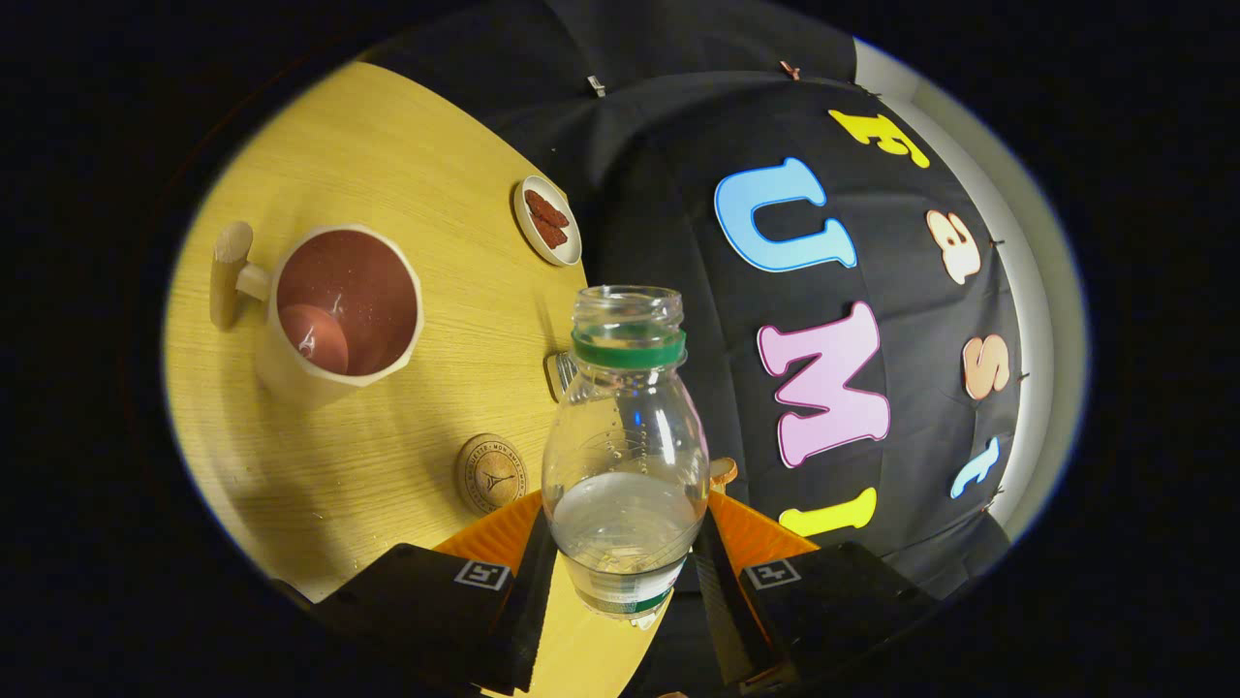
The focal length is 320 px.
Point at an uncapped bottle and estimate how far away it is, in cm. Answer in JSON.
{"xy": [625, 436], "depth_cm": 9.0}
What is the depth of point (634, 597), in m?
0.105
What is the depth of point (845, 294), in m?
0.543
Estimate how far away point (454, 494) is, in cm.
23.7
